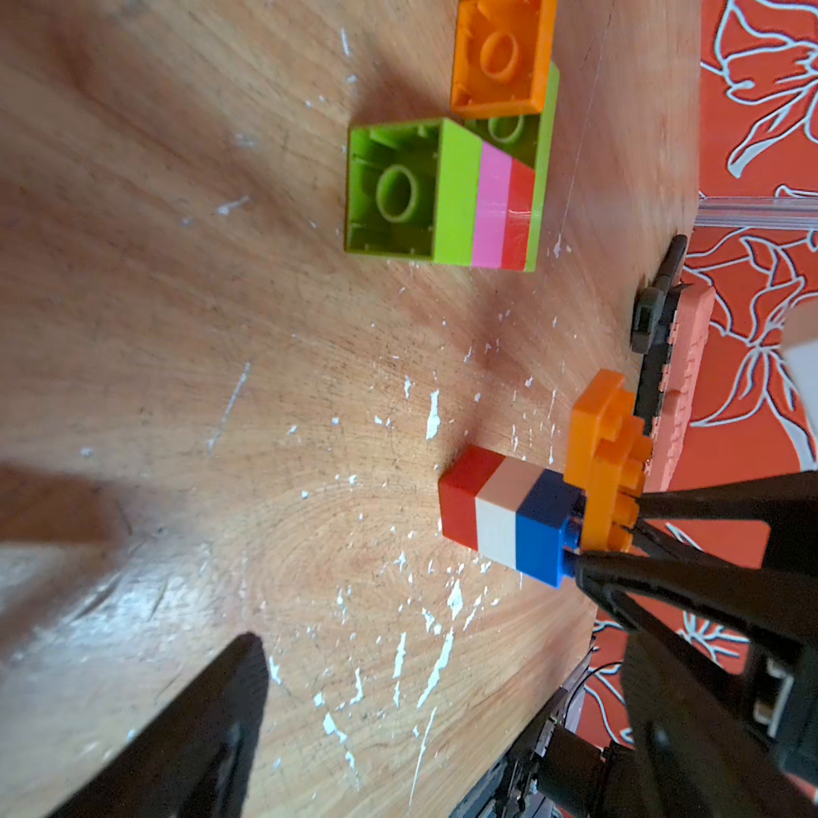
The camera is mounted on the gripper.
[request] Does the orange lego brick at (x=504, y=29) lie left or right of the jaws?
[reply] right
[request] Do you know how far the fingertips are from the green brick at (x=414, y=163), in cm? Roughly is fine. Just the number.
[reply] 11
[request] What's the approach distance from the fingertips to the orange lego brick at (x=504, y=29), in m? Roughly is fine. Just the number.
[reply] 0.12
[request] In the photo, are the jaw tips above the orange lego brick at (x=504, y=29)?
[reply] no
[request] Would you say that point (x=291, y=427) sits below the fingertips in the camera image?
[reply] no
